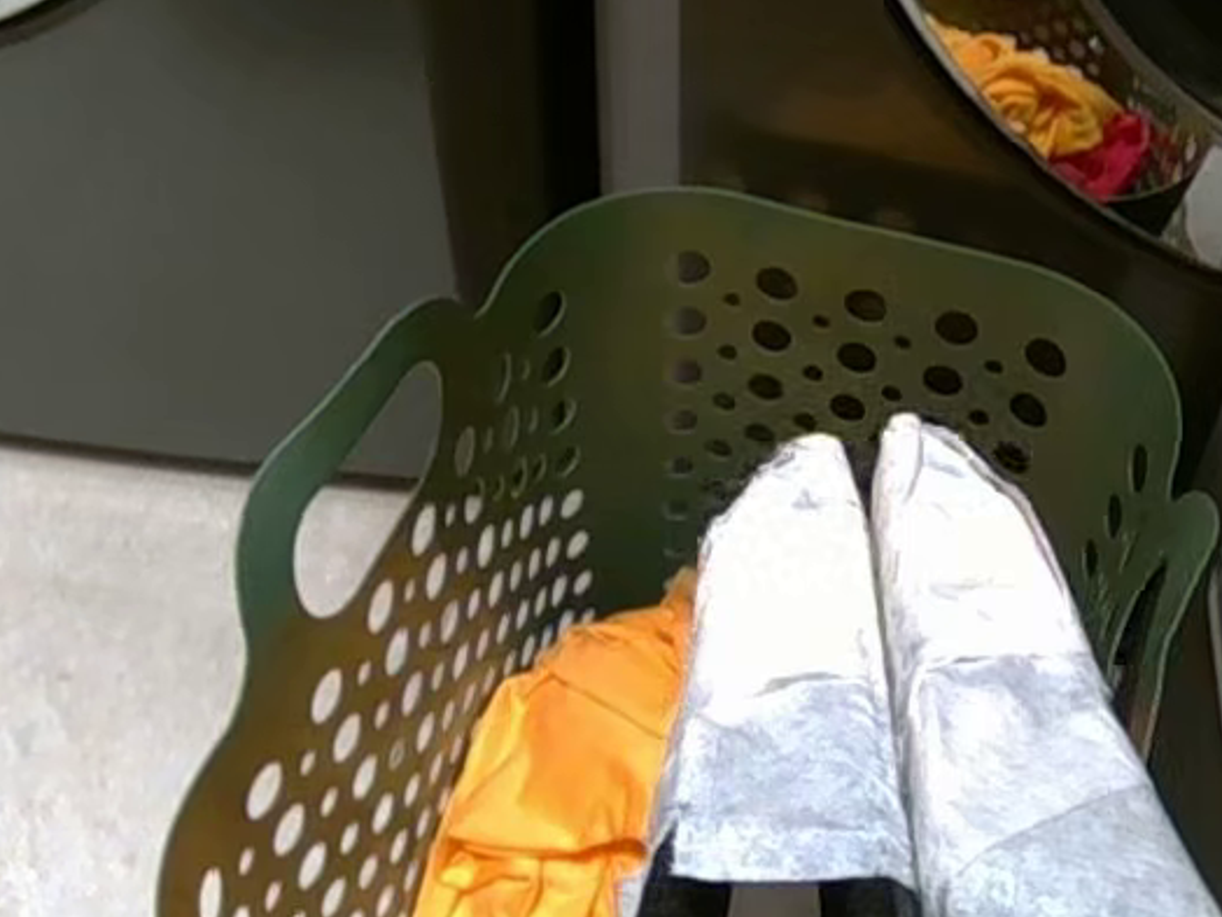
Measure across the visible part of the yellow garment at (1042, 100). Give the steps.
True size ~ 7.7 cm
Edge pixels: (946, 23), (1097, 144)
Size in pixels = sqrt((1097 - 946)**2 + (144 - 23)**2) = 193 px
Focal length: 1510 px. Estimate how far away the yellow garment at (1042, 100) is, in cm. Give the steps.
Depth = focal length * true size / size in pixels = 1510 * 7.7 / 193 = 60.2 cm
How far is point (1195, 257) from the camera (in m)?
0.62
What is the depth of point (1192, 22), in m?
0.54
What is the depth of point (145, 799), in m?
0.79
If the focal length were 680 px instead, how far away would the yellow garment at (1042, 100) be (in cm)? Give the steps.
Depth = focal length * true size / size in pixels = 680 * 7.7 / 193 = 27.1 cm
